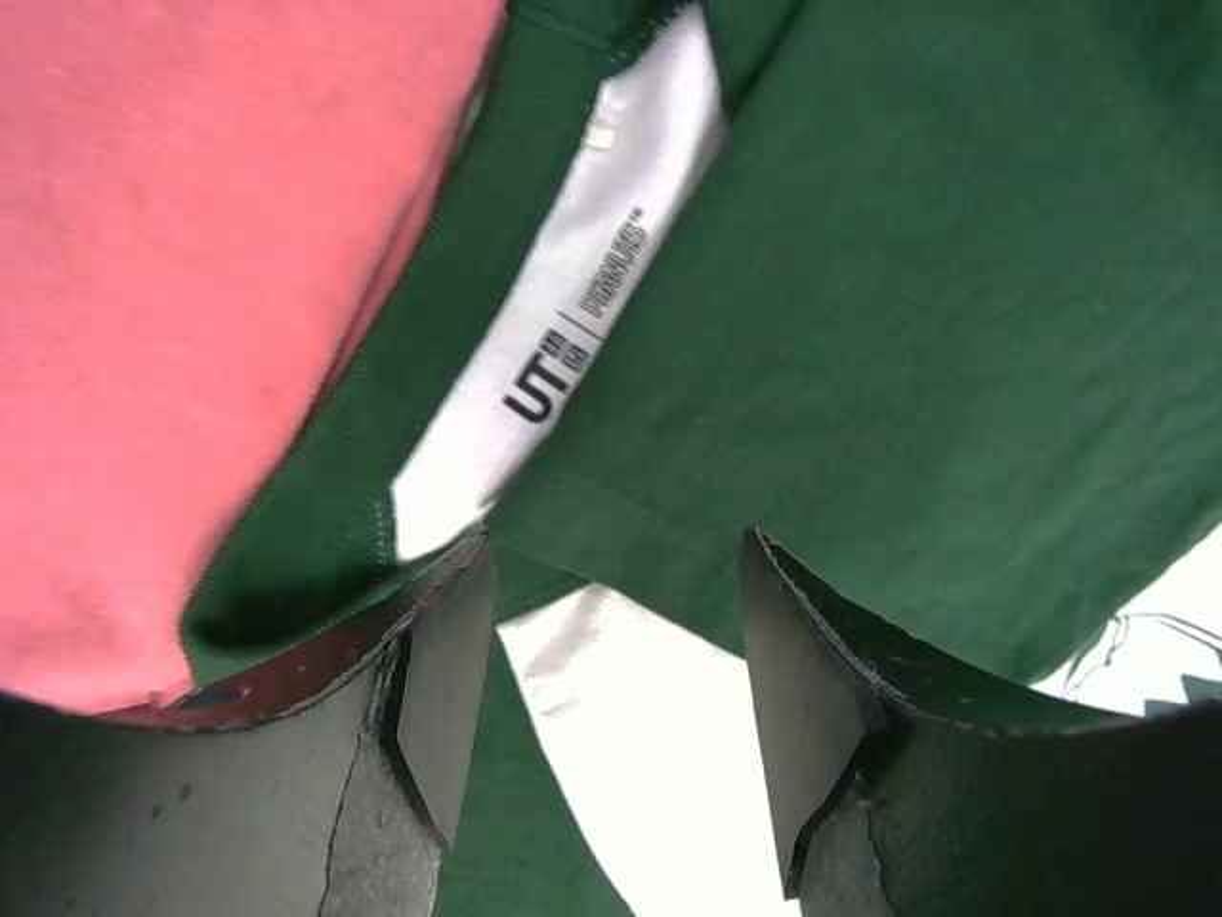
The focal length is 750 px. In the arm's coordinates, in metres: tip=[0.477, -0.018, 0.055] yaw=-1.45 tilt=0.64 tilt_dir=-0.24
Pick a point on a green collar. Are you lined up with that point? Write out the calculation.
Green collar: at (646, 556)
Going straight down, the gripper lands at: (583, 507)
Offset right in the picture ~ 0.016 m
Offset up in the picture ~ -0.016 m
Picture right, in the arm's axes = (cos(yaw), sin(yaw)) = (cos(-1.45), sin(-1.45)) = (0.121, -0.993)
Picture up, in the arm's axes = (-sin(yaw), cos(yaw)) = (0.993, 0.121)
Move = offset right * picture right + offset up * picture up = 0.016 * (0.121, -0.993) + (-0.016) * (0.993, 0.121) = (-0.014, -0.018) m
Target = tip + move = (0.477, -0.018) + (-0.014, -0.018) = (0.463, -0.036) m
Length of the move = sqrt((-0.014)**2 + (-0.018)**2) = 0.023 m
Lined up (within 0.02 m)? 0.023 >= 0.02, so no
